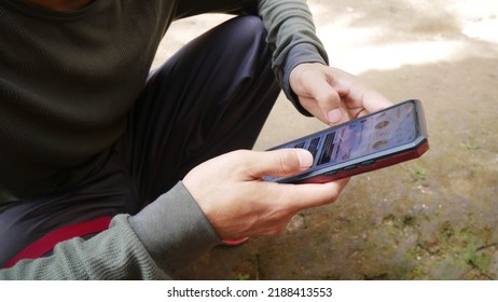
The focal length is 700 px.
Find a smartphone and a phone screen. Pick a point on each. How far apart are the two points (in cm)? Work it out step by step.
Smartphone: pixel (363, 145), depth: about 62.0 cm
Phone screen: pixel (362, 136), depth: about 63.8 cm
Offset in the image plane: about 0.8 cm
Depth offset = 63.8 - 62.0 = 1.8 cm
Straight-line distance = sqrt(offset in the image plane^2 + depth offset^2) = sqrt(0.8^2 + 1.8^2) = 2.0 cm
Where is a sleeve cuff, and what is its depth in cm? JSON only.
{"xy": [175, 230], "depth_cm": 58.2}
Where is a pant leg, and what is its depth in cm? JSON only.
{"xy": [202, 105], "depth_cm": 79.5}
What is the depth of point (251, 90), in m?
0.814
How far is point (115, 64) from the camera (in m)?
0.696
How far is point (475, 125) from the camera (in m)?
0.989
